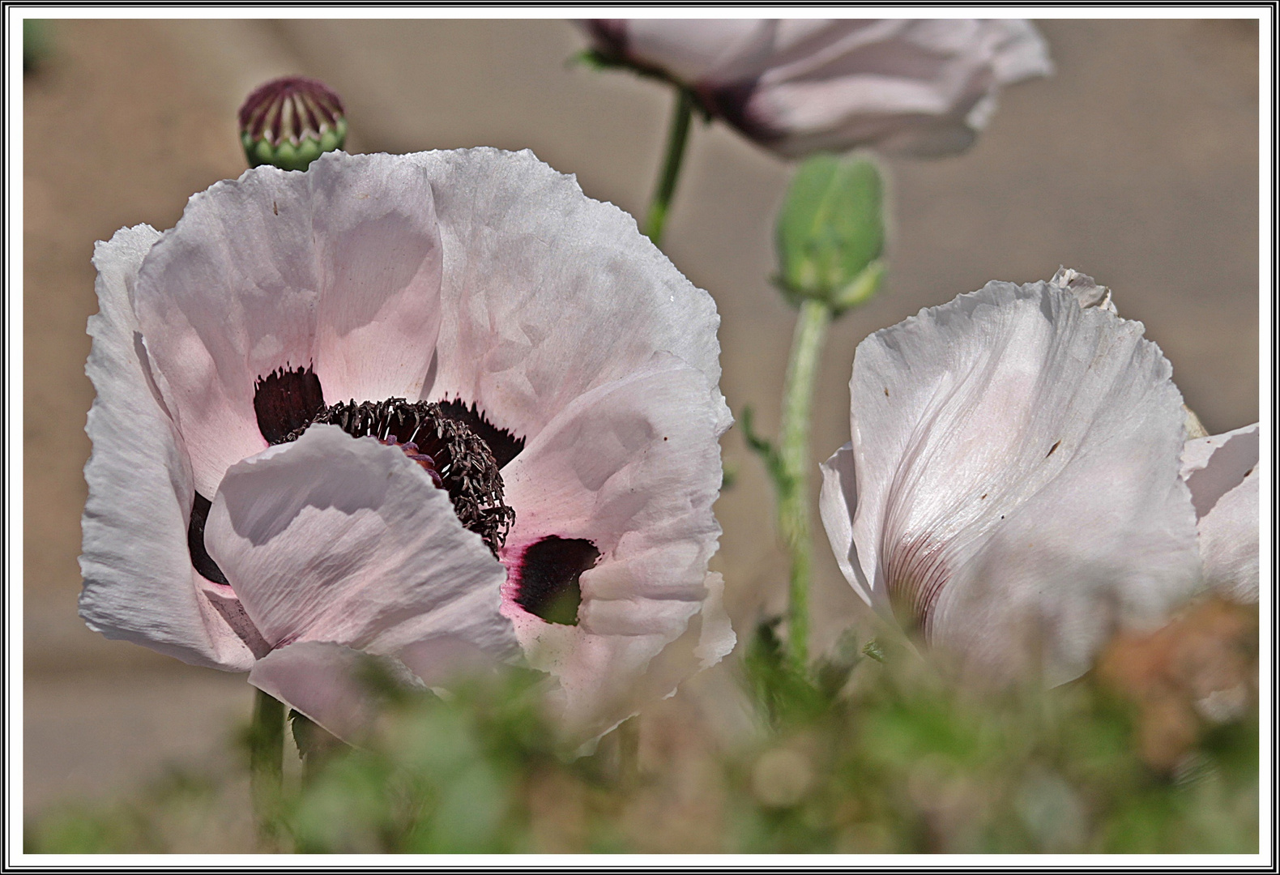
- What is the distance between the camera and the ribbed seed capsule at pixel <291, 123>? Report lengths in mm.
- 421 millimetres.
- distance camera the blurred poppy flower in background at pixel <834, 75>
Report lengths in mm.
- Looks like 411 millimetres.
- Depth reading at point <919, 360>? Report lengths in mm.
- It's 329 millimetres away.
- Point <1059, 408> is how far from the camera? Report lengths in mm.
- It's roughly 314 millimetres from the lens.
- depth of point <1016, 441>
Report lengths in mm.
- About 321 millimetres from the camera.
